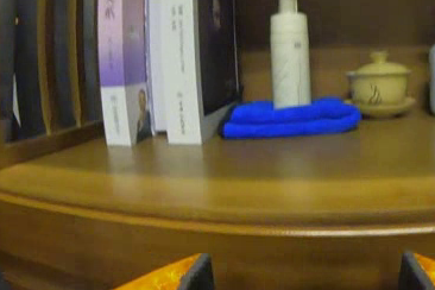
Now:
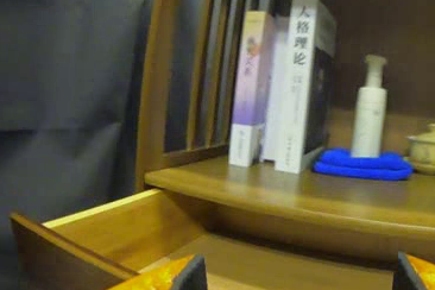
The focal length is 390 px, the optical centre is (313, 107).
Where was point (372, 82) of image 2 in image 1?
[286, 7]
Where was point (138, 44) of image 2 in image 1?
[16, 23]
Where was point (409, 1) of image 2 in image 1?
out of view
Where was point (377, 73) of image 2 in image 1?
out of view
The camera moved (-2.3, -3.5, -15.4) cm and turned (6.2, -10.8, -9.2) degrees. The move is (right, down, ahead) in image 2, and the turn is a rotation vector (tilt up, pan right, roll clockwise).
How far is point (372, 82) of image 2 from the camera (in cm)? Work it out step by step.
Match in image 1: (286, 7)
Lens distortion: too large to triangulate
Depth by eye ≈ 59.0 cm
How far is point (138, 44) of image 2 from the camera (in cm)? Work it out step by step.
Match in image 1: (16, 23)
Lens distortion: too large to triangulate
Depth by eye ≈ 94.2 cm
